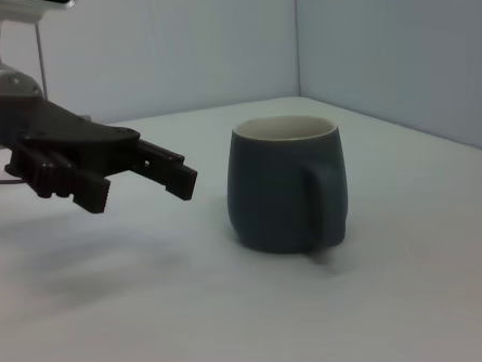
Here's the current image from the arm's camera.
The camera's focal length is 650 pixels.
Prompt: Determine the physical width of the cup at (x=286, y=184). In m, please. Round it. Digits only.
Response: 0.09

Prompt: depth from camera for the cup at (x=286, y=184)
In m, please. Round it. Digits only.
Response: 0.46

